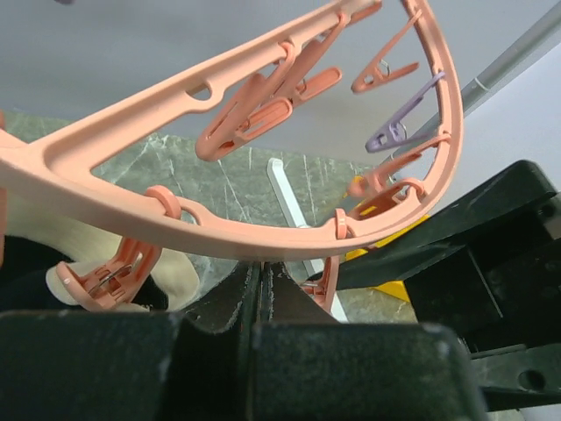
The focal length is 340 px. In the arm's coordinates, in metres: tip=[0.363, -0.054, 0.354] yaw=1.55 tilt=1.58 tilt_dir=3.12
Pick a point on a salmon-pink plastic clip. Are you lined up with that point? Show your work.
Salmon-pink plastic clip: at (322, 289)
Going straight down, the gripper lands at: (115, 397)
Offset right in the image ≈ 0.030 m
Offset up in the image ≈ -0.009 m, ignoring height (the point only appears above the landing spot because of the viewpoint)
Image right, in the arm's axes = (cos(yaw), sin(yaw)) = (cos(1.55), sin(1.55)) = (0.021, 1.000)
Image up, in the arm's axes = (-sin(yaw), cos(yaw)) = (-1.000, 0.021)
Move = offset right × image right + offset up × image up = 0.030 × (0.021, 1.000) + (-0.009) × (-1.000, 0.021) = (0.010, 0.030) m
New position = tip + move = (0.363, -0.054) + (0.010, 0.030) = (0.373, -0.024) m
Length of the move = √(0.010² + 0.030²) = 0.032 m
Lined up (within 0.02 m)? 0.032 ≥ 0.02, so no
